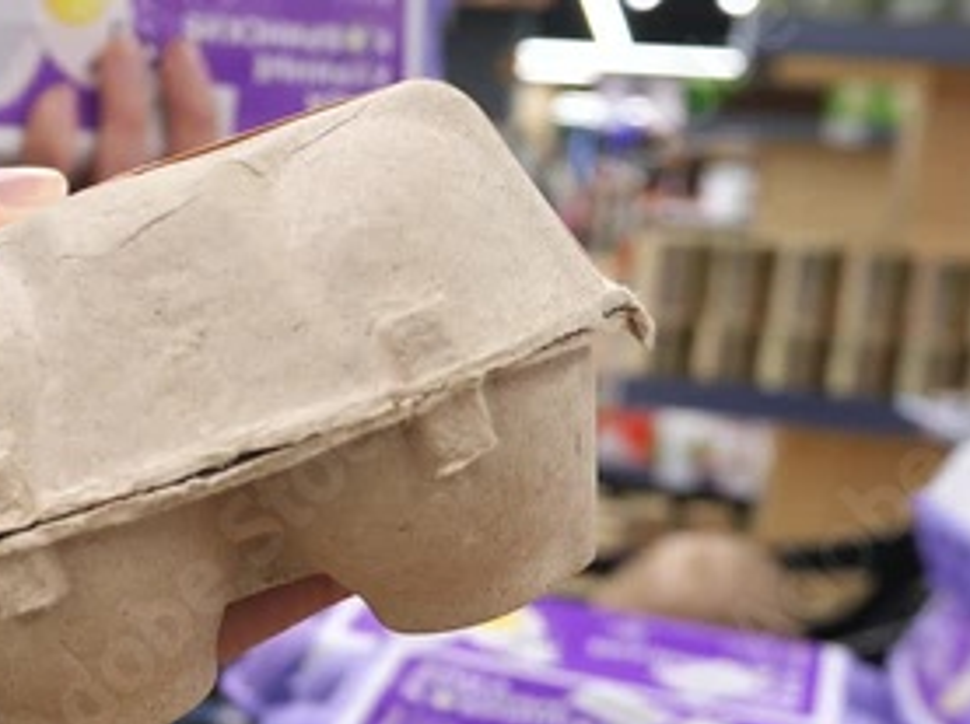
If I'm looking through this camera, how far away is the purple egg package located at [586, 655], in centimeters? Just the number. 72.7
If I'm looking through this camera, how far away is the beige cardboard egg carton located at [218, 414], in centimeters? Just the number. 35.4
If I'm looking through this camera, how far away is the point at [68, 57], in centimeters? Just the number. 49.2
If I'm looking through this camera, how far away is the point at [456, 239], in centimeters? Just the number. 35.6
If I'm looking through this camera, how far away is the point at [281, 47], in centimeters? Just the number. 51.6
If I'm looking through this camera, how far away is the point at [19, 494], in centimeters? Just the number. 35.6
